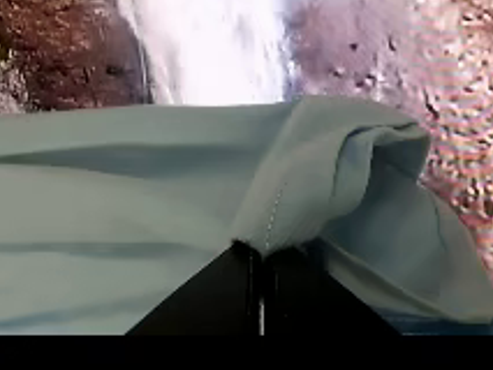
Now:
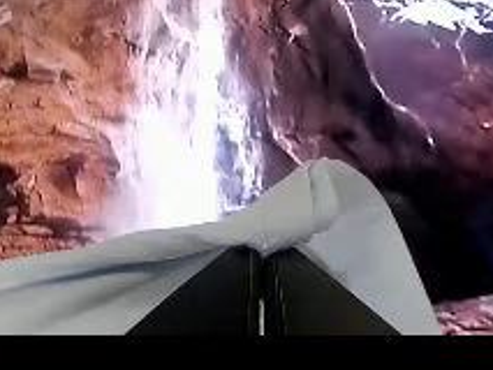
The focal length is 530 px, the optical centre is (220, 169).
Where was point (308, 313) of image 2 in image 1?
on the gripper
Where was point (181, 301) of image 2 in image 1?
on the gripper
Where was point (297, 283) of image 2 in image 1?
on the gripper
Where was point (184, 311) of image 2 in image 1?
on the gripper
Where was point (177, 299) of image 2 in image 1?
on the gripper
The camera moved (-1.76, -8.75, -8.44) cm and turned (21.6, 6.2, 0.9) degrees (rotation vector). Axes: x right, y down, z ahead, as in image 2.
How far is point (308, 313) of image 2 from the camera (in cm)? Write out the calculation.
In image 1: it moves with the camera, so can't triangulate
Depth by eye ≈ 11.0 cm
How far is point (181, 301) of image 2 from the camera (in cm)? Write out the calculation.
In image 1: it moves with the camera, so can't triangulate
Depth by eye ≈ 11.4 cm
